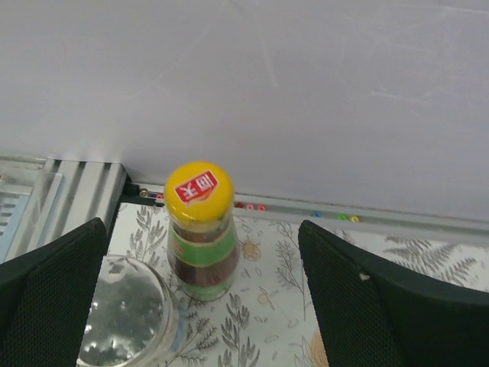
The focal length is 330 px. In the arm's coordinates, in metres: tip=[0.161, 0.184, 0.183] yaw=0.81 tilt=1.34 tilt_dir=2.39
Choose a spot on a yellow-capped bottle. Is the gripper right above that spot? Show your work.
Yellow-capped bottle: pixel (202, 250)
Spot straight below the gripper: (203, 229)
Gap right in the image: about -0.001 m
Gap up in the image: about -0.001 m
Image right, in the arm's axes = (cos(yaw), sin(yaw)) = (cos(0.81), sin(0.81)) = (0.689, 0.724)
Image up, in the arm's axes = (-sin(yaw), cos(yaw)) = (-0.724, 0.689)
Move = gap right * image right + gap up * image up = -0.001 * (0.689, 0.724) + (-0.001) * (-0.724, 0.689) = (0.000, -0.001) m
Target = tip + move = (0.161, 0.184) + (0.000, -0.001) = (0.161, 0.183) m
Distance to move = sqrt(0.000^2 + (-0.001)^2) = 0.001 m
Lined up (within 0.02 m)? 0.001 < 0.02, so yes
